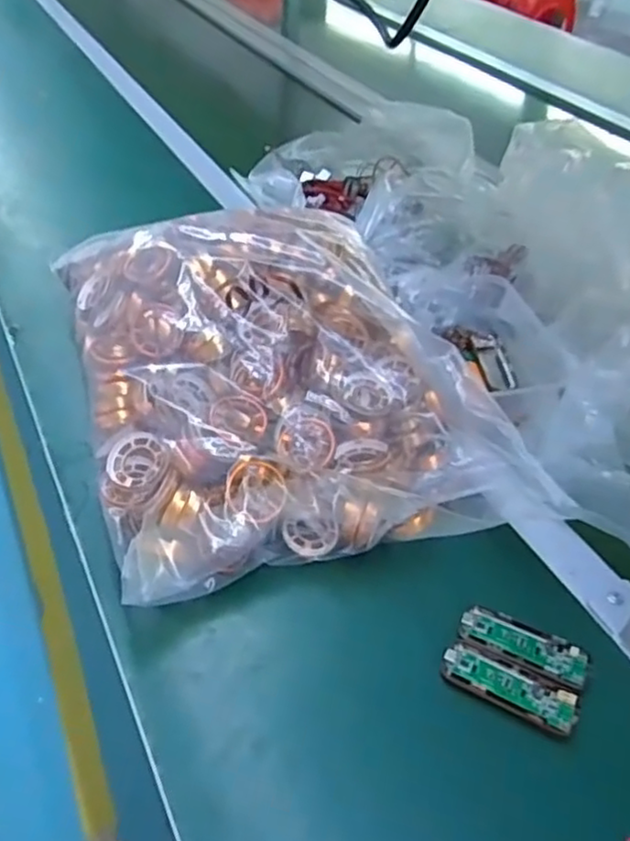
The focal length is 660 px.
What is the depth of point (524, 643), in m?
0.433
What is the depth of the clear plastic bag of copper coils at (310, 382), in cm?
54.4
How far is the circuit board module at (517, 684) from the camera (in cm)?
41.6
